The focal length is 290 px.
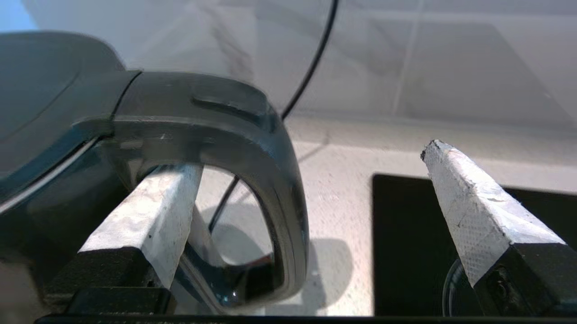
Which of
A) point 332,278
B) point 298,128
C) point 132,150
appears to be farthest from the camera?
point 298,128

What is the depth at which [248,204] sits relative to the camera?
1.193 ft

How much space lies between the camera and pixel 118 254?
2.65 inches

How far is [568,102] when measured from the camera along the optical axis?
0.363m

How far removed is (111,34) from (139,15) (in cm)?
6.4

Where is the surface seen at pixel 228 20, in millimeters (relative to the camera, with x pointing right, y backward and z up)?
(-79, -370, 186)

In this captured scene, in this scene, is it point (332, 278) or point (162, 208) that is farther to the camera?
point (332, 278)

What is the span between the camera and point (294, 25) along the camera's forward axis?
35.9 centimetres

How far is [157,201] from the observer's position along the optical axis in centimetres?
8.4

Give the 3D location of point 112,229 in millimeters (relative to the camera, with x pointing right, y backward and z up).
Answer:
(-46, -74, -16)

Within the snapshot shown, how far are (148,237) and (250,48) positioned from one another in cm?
36.3

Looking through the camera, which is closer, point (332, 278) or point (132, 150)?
point (132, 150)

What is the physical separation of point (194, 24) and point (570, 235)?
0.514 metres

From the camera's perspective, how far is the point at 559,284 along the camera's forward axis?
59 millimetres

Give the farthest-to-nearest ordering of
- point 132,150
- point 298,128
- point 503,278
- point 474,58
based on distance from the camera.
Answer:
point 298,128 → point 474,58 → point 132,150 → point 503,278

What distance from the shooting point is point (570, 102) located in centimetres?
36.3

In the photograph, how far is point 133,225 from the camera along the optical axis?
2.95 inches

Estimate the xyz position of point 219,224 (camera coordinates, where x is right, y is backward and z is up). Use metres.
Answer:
(-0.083, -0.344, -0.070)

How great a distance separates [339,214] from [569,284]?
0.955 feet

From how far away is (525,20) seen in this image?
1.021 feet

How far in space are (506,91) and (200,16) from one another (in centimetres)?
40.6

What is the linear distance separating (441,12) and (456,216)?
315 millimetres
